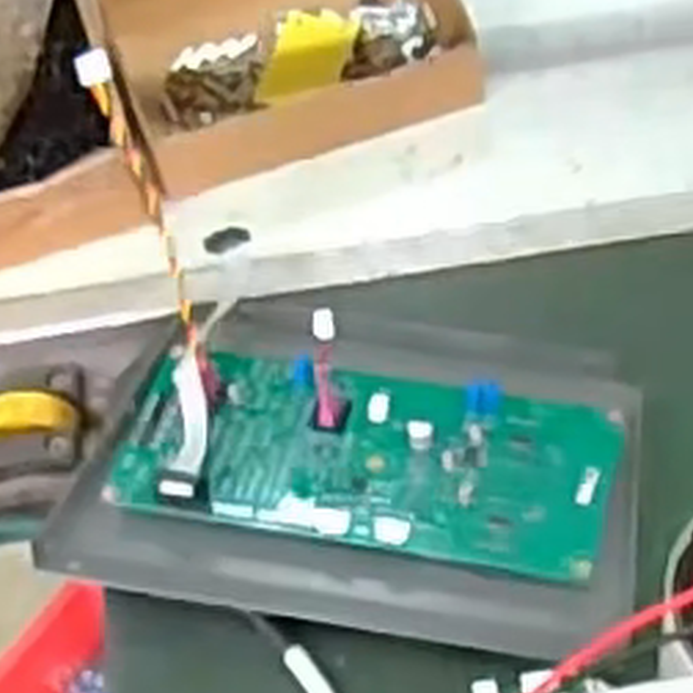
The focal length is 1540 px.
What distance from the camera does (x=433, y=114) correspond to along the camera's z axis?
0.79m

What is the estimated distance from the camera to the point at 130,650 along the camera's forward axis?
63.0 cm

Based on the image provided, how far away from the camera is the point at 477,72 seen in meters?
0.79

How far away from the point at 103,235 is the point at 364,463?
0.20 meters

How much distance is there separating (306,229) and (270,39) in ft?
0.39

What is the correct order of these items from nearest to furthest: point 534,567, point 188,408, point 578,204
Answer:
point 534,567 → point 188,408 → point 578,204

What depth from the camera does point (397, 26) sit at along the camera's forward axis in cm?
81.1

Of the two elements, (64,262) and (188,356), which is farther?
(64,262)

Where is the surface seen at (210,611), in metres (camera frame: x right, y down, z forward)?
(-0.055, 0.108, 0.635)

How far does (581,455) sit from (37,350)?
28.8cm

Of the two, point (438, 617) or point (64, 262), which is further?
point (64, 262)

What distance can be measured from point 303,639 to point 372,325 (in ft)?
0.46

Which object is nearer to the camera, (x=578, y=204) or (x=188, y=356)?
(x=188, y=356)

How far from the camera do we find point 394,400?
2.131 feet

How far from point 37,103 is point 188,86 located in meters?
0.08

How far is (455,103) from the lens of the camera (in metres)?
0.79

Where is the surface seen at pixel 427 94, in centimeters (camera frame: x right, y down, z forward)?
(4.2, -12.9, 78.9)

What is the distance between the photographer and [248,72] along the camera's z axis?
807 millimetres

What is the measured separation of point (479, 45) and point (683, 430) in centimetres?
25.5

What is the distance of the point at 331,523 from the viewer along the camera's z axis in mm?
610

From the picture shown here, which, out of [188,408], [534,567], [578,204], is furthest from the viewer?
[578,204]

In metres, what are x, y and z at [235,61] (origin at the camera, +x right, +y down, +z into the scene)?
(-0.058, -0.149, 0.812)

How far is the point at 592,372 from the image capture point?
65.3 centimetres
